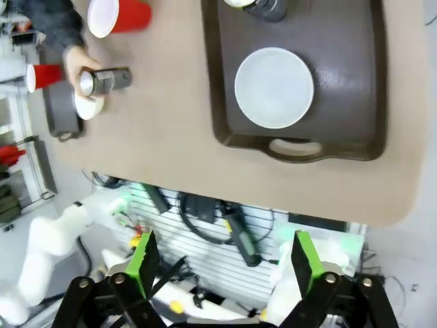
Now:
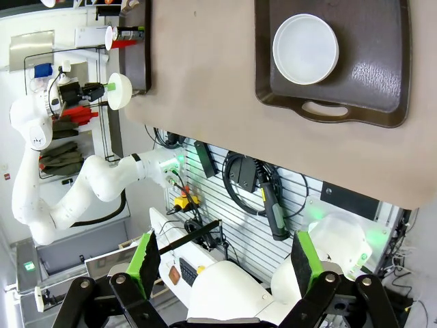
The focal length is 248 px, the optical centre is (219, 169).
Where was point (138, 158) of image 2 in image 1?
[81, 204]
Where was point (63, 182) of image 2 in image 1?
[5, 230]
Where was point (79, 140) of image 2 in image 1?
[11, 182]
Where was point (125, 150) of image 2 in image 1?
[59, 187]
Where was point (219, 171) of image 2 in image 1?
[172, 205]
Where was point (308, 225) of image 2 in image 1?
[279, 246]
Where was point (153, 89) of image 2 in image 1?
[87, 131]
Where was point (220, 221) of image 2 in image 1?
[186, 257]
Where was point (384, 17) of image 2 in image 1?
[358, 46]
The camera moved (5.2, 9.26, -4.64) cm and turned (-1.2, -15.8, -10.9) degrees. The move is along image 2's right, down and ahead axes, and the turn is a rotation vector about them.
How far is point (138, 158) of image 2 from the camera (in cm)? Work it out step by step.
Same point in image 1: (81, 204)
Lens distortion: too large to triangulate
Estimated depth ≈ 101.9 cm
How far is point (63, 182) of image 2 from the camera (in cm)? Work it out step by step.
Same point in image 1: (5, 230)
Lens distortion: too large to triangulate
Estimated depth ≈ 380.3 cm
